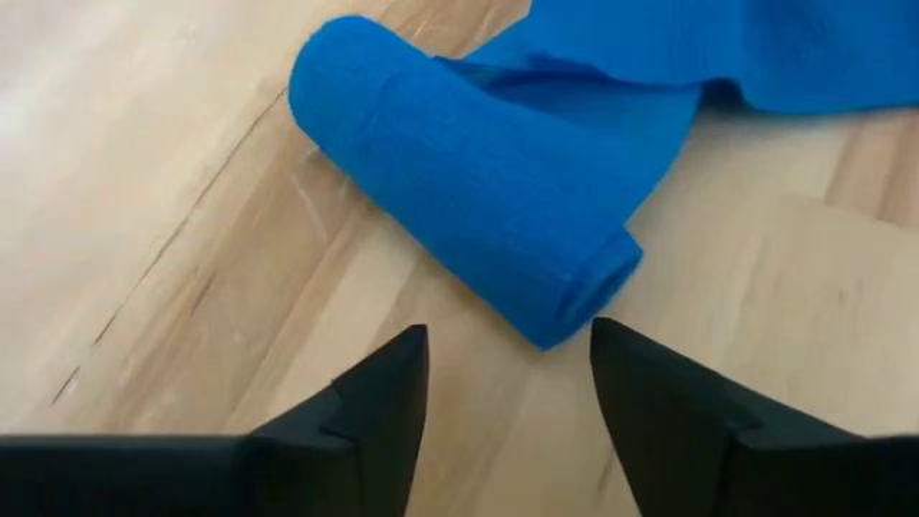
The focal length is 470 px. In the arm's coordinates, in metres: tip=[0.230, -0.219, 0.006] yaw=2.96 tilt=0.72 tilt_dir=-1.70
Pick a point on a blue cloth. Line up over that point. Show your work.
Blue cloth: pixel (509, 145)
Where the gripper would land: (503, 359)
Offset right in the picture ≈ 0.002 m
Offset up in the picture ≈ 0.045 m
Picture right, in the arm's axes = (cos(yaw), sin(yaw)) = (cos(2.96), sin(2.96)) = (-0.984, 0.181)
Picture up, in the arm's axes = (-sin(yaw), cos(yaw)) = (-0.181, -0.984)
Move = offset right × picture right + offset up × picture up = 0.002 × (-0.984, 0.181) + 0.045 × (-0.181, -0.984) = (-0.010, -0.044) m
Goal = tip + move = (0.230, -0.219) + (-0.010, -0.044) = (0.220, -0.263) m
Length of the move = √((-0.010)² + (-0.044)²) = 0.045 m
Already lined up (within 0.02 m)? 0.045 ≥ 0.02, so no
